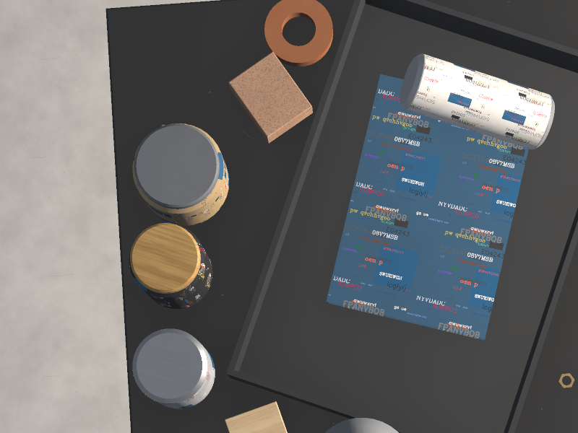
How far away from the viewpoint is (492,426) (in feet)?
7.066

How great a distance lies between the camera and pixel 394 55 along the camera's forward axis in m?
2.198

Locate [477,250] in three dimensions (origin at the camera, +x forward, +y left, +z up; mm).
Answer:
(2160, -174, -32)

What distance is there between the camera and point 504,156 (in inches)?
85.43

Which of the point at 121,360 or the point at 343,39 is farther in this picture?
the point at 121,360

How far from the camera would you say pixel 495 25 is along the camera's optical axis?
6.976 ft

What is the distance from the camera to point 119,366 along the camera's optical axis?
10.099ft

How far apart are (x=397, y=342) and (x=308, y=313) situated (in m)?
0.086

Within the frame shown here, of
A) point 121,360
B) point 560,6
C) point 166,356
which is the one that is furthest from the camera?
point 121,360

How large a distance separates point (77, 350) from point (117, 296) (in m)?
0.088

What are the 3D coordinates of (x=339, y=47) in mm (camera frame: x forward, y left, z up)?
(2128, -46, 154)

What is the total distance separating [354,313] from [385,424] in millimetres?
258

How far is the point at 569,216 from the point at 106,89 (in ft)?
3.569

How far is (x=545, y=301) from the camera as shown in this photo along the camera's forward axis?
7.107ft

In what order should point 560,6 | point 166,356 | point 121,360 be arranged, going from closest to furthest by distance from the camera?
point 166,356, point 560,6, point 121,360

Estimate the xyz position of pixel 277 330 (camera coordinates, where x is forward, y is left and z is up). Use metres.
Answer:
(2.170, 0.010, -0.106)

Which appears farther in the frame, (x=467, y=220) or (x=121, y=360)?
(x=121, y=360)

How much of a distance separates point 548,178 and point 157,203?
0.373m

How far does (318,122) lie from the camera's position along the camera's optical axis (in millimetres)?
2120

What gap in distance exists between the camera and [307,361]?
7.105 ft

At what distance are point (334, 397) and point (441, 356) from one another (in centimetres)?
10.5

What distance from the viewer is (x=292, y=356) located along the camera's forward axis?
216.7cm
